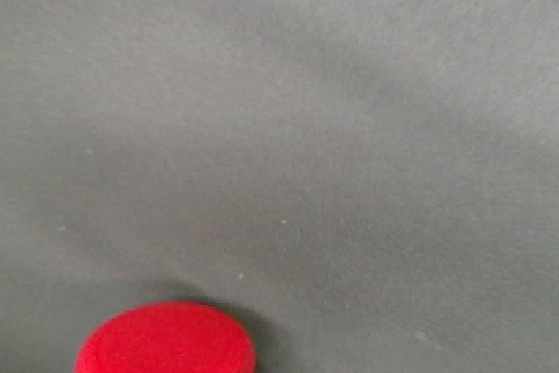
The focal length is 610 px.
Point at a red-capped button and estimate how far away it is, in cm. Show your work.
Pixel: (163, 365)
Edges: (76, 365), (255, 365)
Size in pixels = 255 - 76 = 179 px
Real size ~ 3.9 cm
Depth = focal length * real size / size in pixels = 610 * 3.9 / 179 = 13.3 cm
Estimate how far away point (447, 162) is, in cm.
14.1
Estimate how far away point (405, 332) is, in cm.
15.9
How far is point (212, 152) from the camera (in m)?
0.145
